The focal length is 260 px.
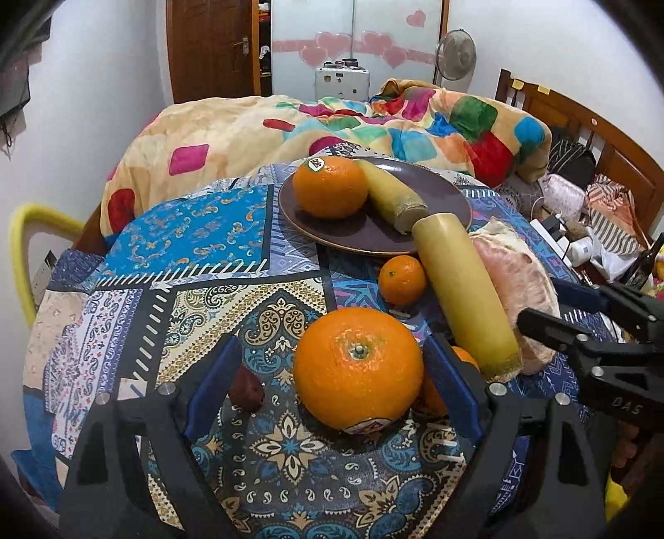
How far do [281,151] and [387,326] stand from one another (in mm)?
424

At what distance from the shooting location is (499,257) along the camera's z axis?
0.15 metres

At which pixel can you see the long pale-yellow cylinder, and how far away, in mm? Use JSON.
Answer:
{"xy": [465, 290], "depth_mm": 131}

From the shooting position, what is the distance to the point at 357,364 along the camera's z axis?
0.10 m

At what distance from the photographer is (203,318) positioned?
0.16 metres

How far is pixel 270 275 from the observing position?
19.3 cm

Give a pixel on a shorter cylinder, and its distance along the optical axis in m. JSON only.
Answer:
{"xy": [392, 199], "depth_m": 0.204}

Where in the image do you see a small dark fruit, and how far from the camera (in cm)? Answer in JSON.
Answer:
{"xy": [246, 393], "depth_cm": 11.5}

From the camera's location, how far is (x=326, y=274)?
19.3cm

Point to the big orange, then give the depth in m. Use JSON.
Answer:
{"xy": [357, 369], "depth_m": 0.095}

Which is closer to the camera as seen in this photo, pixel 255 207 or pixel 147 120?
pixel 255 207

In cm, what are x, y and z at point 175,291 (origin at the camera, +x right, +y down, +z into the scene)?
(-12.8, 2.0, 17.8)

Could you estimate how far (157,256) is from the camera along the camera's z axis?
207 mm

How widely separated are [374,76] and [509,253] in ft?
6.94

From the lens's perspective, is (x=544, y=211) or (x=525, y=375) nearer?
(x=525, y=375)

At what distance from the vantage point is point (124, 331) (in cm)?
14.6

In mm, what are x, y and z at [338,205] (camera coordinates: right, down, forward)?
(4, -51, 205)

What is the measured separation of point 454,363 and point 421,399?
0.158 feet

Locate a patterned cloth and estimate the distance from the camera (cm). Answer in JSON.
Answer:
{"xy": [187, 232], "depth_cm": 23.1}

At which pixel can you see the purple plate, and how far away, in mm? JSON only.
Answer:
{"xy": [440, 195], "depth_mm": 259}

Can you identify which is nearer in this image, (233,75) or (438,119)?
(438,119)

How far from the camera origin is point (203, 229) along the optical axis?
23.4 centimetres
